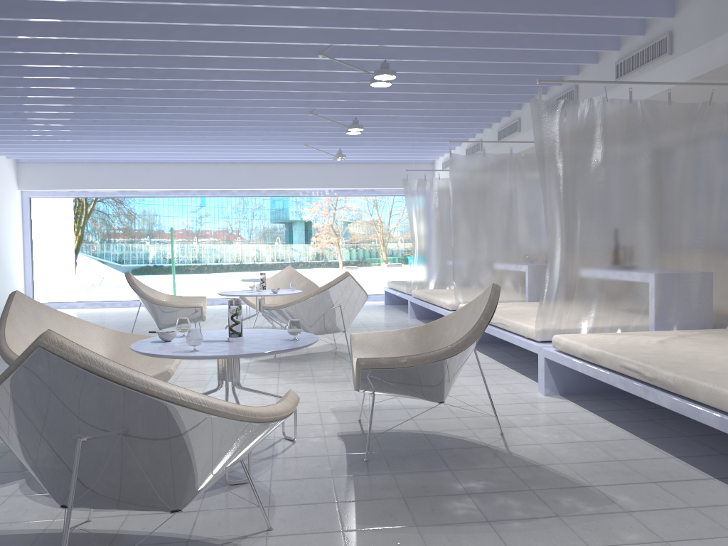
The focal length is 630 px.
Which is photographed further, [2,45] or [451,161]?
[451,161]

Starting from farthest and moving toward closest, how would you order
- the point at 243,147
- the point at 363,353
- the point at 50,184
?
the point at 50,184 → the point at 243,147 → the point at 363,353

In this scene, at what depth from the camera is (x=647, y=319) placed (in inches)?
159

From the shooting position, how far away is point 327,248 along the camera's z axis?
12.8 metres

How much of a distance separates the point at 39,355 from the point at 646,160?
372 centimetres

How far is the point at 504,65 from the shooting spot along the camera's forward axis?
5531 mm

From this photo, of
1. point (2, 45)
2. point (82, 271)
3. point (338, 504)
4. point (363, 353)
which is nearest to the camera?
point (338, 504)

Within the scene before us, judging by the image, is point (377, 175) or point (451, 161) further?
point (377, 175)

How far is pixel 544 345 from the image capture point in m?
4.04

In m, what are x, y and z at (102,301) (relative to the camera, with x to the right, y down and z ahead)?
(-4.47, 0.49, 10.76)

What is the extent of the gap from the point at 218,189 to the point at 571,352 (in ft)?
27.4

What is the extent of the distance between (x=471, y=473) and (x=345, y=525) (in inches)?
27.1

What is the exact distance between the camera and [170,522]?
2181 mm

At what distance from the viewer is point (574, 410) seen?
3.59m

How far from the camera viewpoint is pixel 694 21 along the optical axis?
4.02 m

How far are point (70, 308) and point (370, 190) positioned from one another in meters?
5.53

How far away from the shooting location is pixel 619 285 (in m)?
4.06

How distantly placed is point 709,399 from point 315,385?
257 centimetres

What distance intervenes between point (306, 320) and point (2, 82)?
3.52m

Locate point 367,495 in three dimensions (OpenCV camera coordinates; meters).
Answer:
(0.01, 0.85, 2.40)

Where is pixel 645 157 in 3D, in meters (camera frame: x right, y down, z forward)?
(1.79, -0.74, 4.02)

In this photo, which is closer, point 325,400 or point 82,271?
point 325,400

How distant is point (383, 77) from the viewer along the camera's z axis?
486 cm
